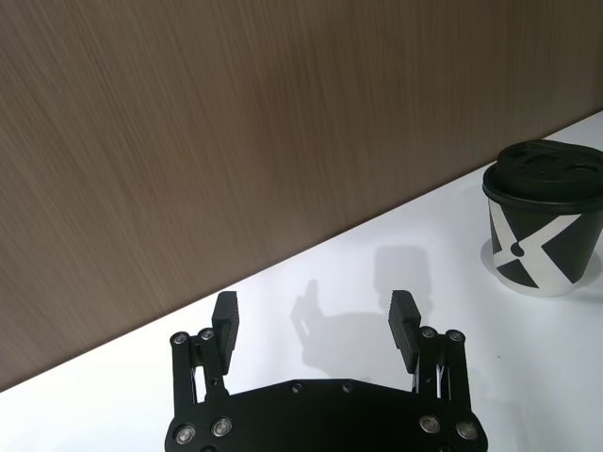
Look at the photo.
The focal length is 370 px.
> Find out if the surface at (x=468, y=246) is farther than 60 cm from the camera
No.
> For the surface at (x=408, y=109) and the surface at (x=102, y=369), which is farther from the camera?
The surface at (x=408, y=109).
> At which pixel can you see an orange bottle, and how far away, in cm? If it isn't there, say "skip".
skip
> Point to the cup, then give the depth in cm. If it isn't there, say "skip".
(x=545, y=226), 25.9 cm
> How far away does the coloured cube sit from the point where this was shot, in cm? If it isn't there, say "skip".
skip
